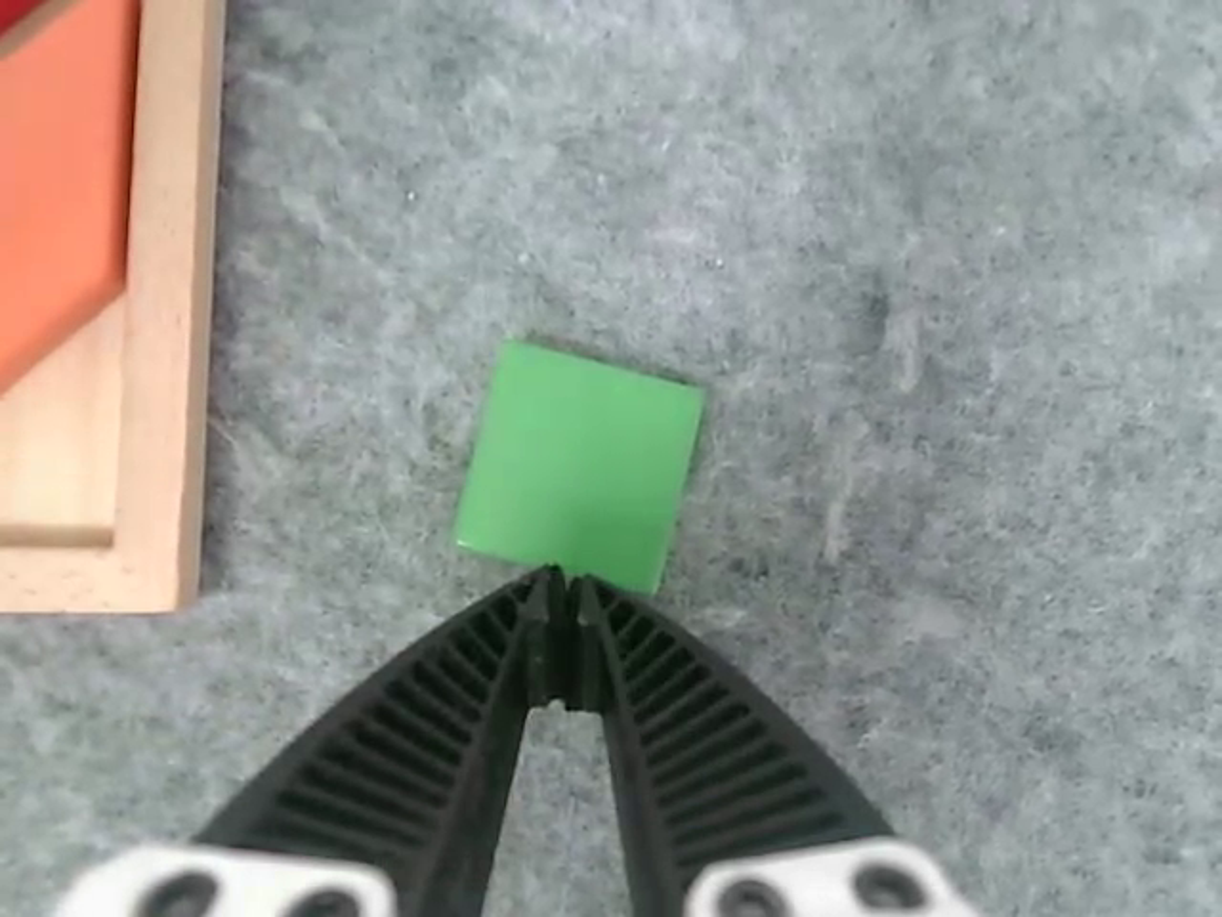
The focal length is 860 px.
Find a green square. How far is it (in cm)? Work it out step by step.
Location: (583, 449)
Endpoints: (478, 441), (681, 494)
Size in the image = √((681 - 478)² + (494 - 441)²) = 210 px
Physical size ≈ 3.6 cm
Distance from the camera = focal length · physical size / size in the image = 860 · 3.6 / 210 = 14.7 cm
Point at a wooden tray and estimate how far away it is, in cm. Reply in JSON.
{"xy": [104, 421], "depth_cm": 13.3}
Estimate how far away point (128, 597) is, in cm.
12.9
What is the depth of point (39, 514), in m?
0.133
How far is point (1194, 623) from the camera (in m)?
0.166
